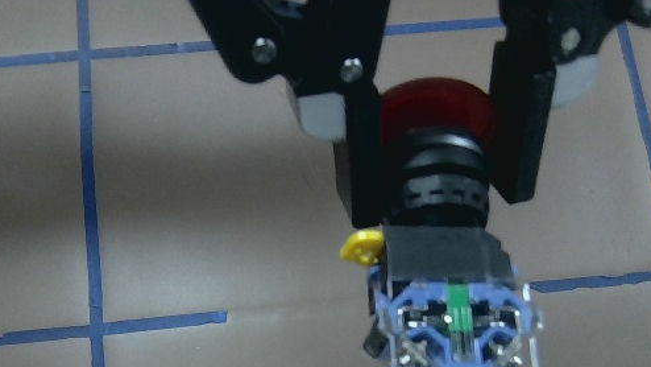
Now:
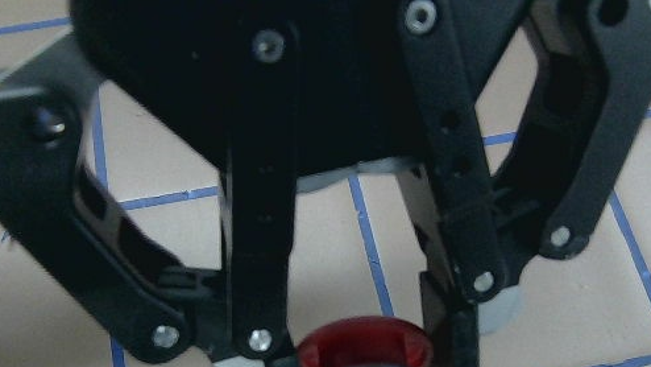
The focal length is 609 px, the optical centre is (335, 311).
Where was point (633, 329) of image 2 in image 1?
[639, 242]
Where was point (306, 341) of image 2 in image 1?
moved
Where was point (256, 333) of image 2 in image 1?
moved
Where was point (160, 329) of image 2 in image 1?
moved
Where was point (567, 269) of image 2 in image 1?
[577, 172]
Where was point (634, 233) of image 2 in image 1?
out of view
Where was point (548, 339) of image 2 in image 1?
[549, 244]
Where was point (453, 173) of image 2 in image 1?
moved
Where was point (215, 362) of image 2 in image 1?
moved
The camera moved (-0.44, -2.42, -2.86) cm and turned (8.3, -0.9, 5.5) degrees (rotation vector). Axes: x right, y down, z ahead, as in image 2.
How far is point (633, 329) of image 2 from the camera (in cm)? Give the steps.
In image 1: (639, 242)
Lens distortion: small
Without the rotation = (639, 242) rotated by (-8.3, 0.9, -5.5) degrees = (644, 301)
Shift in y = 301 − 329 = -28 px
Pixels from centre = 301 − 311 = -10 px
Depth = (focal length × move down − pixels from centre × move ahead) ÷ shift = (609 × (-2.42) − (-10) × (-2.86)) ÷ (-28) = (-1473.78 − 28.6) ÷ (-28) = -1502.38 ÷ (-28) = 53.7 cm
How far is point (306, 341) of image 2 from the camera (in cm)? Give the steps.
In image 1: it moved, so can't triangulate
Estimated depth ≈ 16.0 cm
